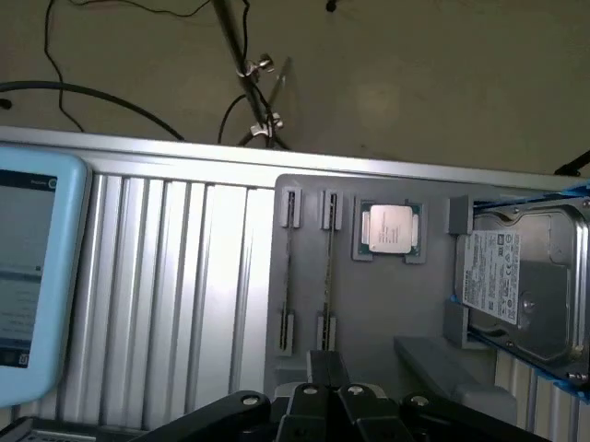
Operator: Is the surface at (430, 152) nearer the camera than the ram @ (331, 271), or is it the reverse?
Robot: The ram @ (331, 271).
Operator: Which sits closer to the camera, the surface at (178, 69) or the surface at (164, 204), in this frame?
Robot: The surface at (164, 204).
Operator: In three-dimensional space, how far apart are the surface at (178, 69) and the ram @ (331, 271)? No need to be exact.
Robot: 1.1 meters.
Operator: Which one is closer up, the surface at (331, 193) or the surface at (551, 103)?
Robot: The surface at (331, 193).
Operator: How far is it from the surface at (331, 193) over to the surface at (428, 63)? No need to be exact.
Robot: 1.1 meters.
